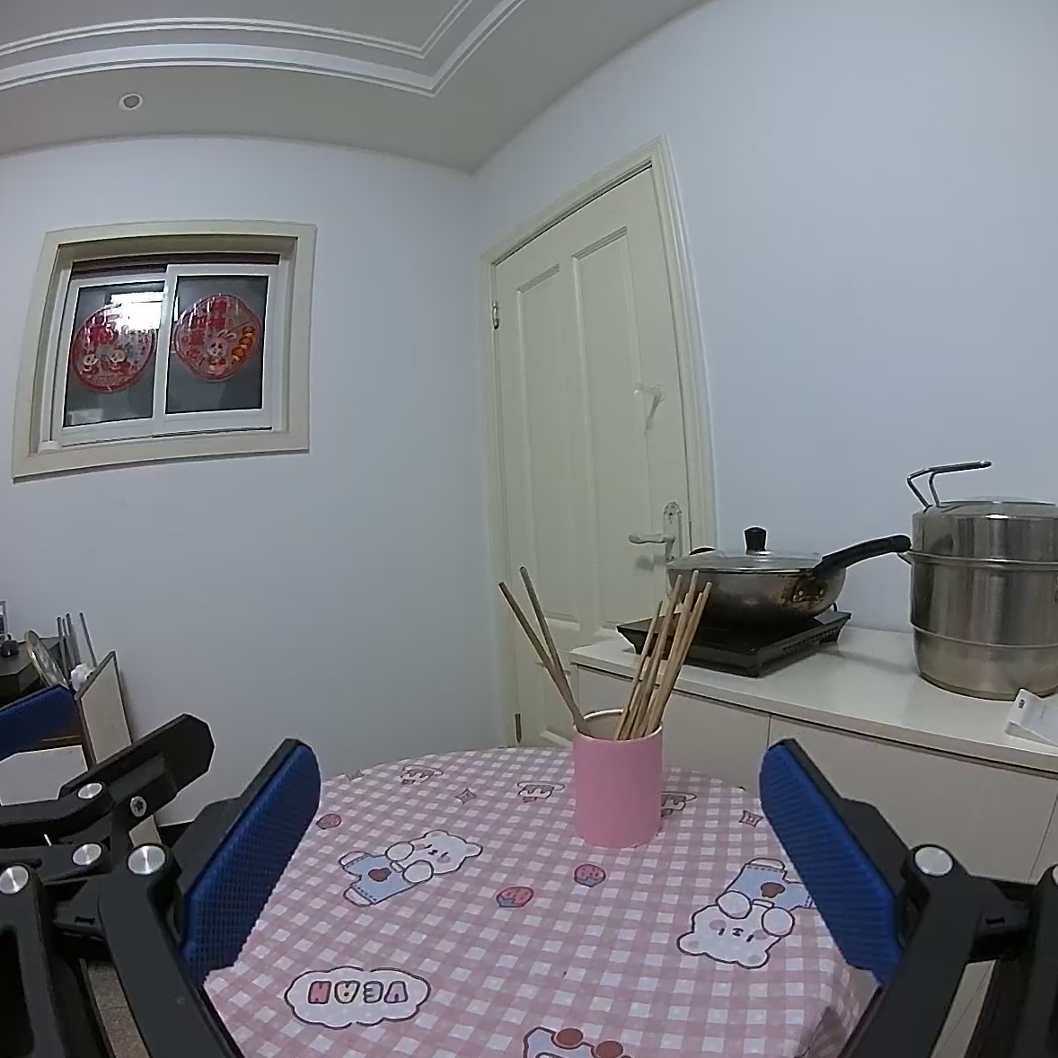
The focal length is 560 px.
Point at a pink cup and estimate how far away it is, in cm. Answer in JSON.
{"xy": [613, 776], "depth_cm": 44.9}
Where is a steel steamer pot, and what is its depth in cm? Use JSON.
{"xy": [1002, 573], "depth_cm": 48.3}
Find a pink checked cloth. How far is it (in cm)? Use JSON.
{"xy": [454, 983], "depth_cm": 29.3}
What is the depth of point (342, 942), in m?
0.328
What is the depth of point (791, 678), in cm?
69.8
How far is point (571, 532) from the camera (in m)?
1.690
